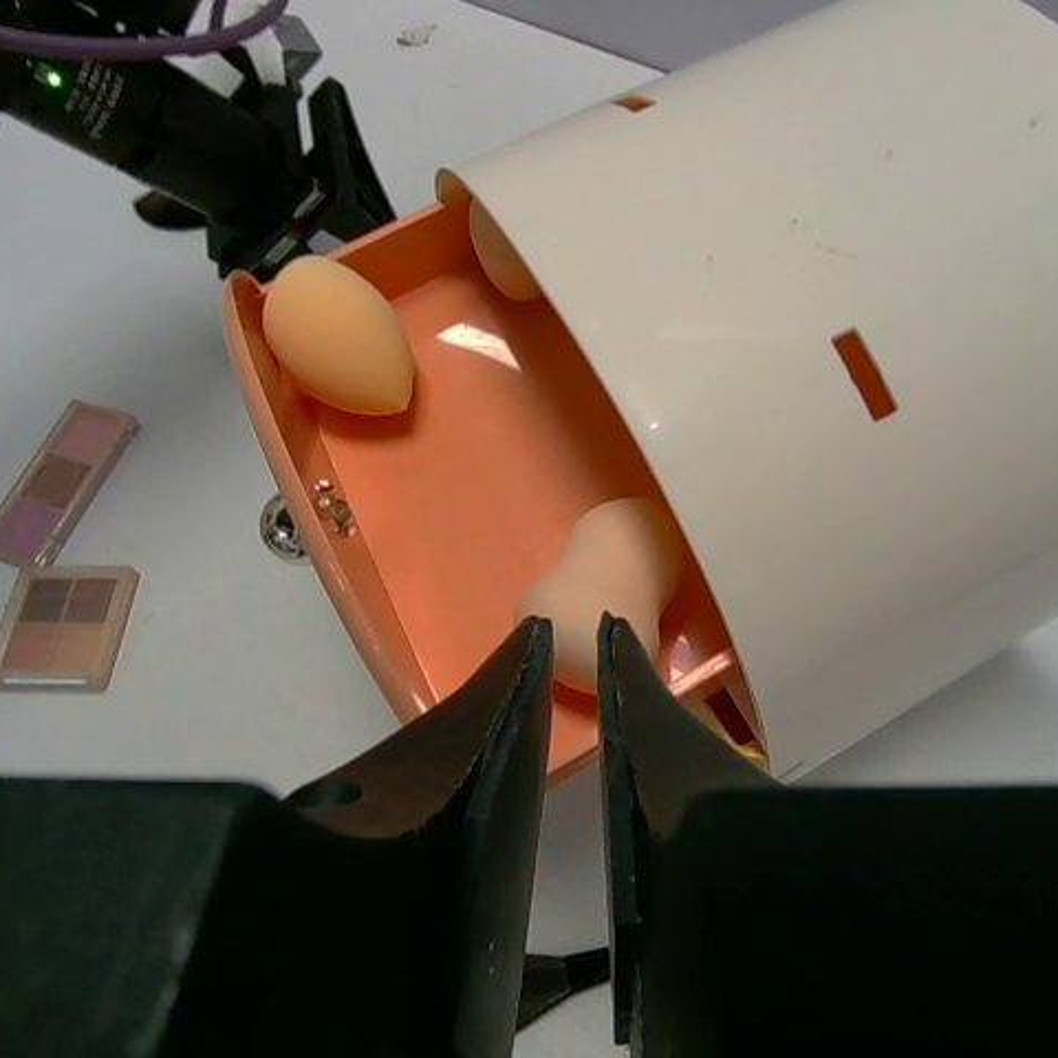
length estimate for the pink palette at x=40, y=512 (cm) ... 10.7
